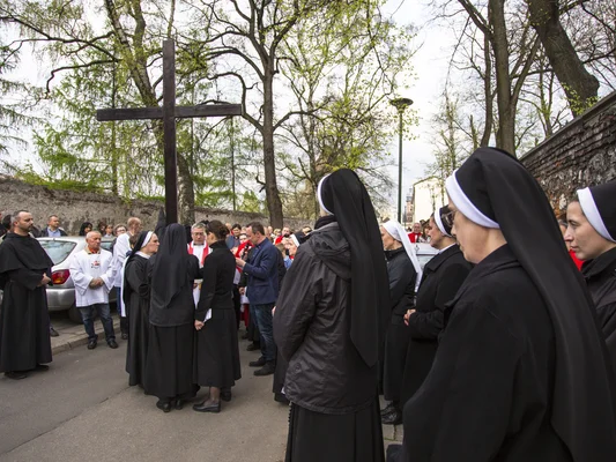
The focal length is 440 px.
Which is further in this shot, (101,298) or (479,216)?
(101,298)

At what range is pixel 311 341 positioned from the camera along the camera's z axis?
9.05ft

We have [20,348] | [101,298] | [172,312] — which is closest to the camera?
[172,312]

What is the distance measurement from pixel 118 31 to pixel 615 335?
15.0 metres

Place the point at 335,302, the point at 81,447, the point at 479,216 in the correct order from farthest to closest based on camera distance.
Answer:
1. the point at 81,447
2. the point at 335,302
3. the point at 479,216

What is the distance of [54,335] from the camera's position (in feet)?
24.5

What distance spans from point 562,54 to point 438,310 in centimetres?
836

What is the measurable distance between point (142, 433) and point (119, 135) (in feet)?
42.8

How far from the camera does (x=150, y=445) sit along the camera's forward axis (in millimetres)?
3951

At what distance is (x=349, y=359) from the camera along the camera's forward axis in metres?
2.70

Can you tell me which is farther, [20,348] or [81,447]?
[20,348]

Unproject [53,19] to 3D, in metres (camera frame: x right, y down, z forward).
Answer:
(-8.12, -6.78, 14.04)

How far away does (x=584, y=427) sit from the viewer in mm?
1145

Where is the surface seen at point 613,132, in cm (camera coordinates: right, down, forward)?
(375, -122, 530)

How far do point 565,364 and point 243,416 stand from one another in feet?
13.2

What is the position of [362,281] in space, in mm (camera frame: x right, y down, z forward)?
(329, 304, 2630)

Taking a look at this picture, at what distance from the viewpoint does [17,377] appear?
566cm

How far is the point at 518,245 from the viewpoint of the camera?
1.25m

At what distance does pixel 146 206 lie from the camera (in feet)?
62.7

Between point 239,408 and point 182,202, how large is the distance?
1121cm

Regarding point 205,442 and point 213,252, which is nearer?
point 205,442

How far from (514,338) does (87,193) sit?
1710 centimetres

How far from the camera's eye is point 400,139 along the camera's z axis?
17198 millimetres
